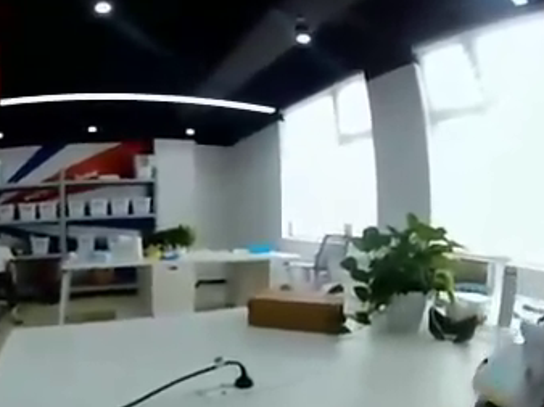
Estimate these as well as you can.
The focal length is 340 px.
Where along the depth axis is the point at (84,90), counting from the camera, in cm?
398.1 cm

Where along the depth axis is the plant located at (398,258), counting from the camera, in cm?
97.0 cm

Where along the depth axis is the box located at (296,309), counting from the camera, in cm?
95.0 cm

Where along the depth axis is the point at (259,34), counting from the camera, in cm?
331.8 cm

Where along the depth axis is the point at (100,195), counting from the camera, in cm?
505.0 cm

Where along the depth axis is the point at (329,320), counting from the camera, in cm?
92.1 cm

